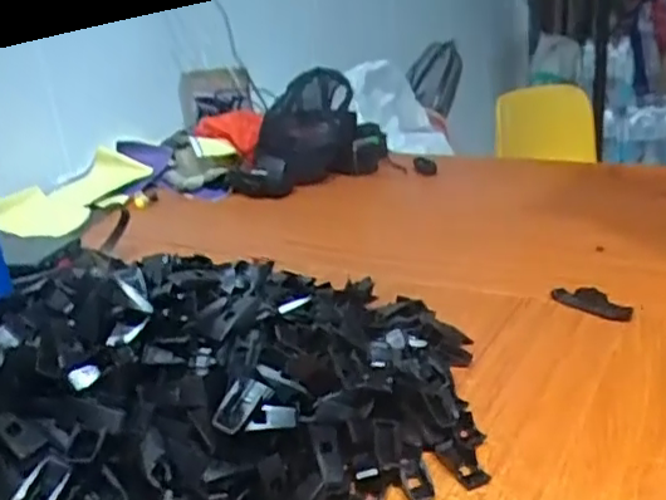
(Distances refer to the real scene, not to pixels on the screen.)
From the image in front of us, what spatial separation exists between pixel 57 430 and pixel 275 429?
0.410 feet

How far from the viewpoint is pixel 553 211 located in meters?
0.914

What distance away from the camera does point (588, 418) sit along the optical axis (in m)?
0.503

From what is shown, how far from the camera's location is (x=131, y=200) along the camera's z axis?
1.059 metres

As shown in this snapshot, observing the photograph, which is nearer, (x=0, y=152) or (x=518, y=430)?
(x=518, y=430)

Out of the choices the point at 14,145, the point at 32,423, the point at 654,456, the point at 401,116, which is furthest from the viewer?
the point at 401,116

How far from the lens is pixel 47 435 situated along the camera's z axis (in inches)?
15.97

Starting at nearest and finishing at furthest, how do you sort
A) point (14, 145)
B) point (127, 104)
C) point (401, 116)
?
1. point (14, 145)
2. point (127, 104)
3. point (401, 116)

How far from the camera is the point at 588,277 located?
2.327ft

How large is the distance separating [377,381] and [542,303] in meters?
0.257

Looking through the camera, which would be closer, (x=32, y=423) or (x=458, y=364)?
(x=32, y=423)

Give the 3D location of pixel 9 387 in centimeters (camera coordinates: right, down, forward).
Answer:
(-19.2, 8.2, 42.3)

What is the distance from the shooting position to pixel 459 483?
1.465 ft

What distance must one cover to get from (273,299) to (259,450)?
140 millimetres

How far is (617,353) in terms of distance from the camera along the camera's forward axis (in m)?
0.580

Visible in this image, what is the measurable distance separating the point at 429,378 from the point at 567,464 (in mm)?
116

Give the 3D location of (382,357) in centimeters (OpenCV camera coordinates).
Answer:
(3.4, 7.4, 49.0)

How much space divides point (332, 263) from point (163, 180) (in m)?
0.463

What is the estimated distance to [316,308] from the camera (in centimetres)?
54.9

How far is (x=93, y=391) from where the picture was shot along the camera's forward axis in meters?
0.420

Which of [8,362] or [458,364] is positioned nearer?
[8,362]

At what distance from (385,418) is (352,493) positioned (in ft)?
0.181

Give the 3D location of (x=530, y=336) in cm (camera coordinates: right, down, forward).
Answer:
(17.0, 7.4, 61.4)
